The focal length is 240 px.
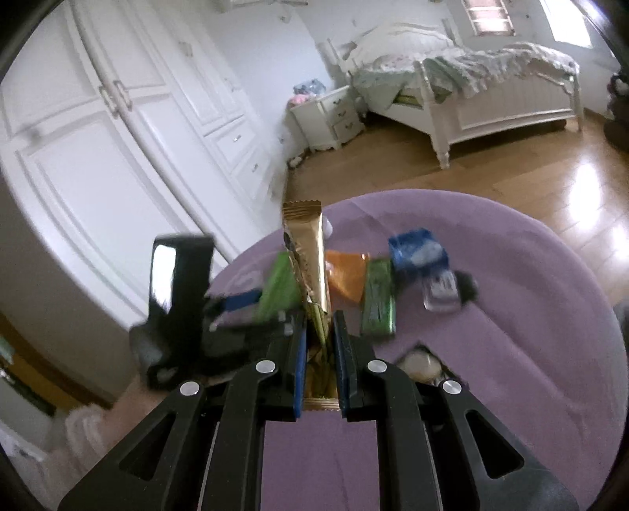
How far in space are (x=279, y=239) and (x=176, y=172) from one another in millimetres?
515

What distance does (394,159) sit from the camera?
5.459 ft

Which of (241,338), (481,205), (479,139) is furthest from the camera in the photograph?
(479,139)

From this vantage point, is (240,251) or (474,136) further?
(474,136)

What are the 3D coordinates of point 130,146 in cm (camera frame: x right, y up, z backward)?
(-52.0, 32.3, -47.4)

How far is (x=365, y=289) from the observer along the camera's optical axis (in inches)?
9.52

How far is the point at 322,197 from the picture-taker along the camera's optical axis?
5.531ft

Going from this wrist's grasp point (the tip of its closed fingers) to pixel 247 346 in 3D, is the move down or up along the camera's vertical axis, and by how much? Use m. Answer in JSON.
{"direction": "down", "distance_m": 0.027}

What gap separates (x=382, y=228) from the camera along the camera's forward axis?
1.016 feet

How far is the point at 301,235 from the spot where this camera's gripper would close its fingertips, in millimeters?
53

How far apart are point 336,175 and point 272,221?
0.779 meters

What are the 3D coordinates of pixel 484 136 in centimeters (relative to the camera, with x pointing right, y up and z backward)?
(132.7, 99.0, -138.6)

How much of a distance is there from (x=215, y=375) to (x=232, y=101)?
5.894 ft

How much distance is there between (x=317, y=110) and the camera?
207.7 centimetres

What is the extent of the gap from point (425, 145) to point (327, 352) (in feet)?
6.571

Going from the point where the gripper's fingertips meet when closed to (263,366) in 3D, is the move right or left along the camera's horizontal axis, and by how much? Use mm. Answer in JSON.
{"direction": "left", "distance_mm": 19}

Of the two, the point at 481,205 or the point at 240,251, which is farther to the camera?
the point at 240,251

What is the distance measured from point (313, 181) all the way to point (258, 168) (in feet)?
2.003

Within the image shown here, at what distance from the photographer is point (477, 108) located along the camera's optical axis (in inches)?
40.37

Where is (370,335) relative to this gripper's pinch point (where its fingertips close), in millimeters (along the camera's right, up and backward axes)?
(47, -29, -76)

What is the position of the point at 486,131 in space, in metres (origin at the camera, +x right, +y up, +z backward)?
(1.119, 0.859, -1.133)

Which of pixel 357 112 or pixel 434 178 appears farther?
pixel 357 112

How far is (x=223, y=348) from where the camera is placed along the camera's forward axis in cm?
16.2

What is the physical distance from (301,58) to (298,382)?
3157mm

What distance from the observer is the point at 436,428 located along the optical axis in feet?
0.181

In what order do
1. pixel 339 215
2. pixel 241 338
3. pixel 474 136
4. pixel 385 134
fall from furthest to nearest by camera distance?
pixel 385 134 > pixel 474 136 > pixel 339 215 > pixel 241 338

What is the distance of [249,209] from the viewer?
1.132 metres
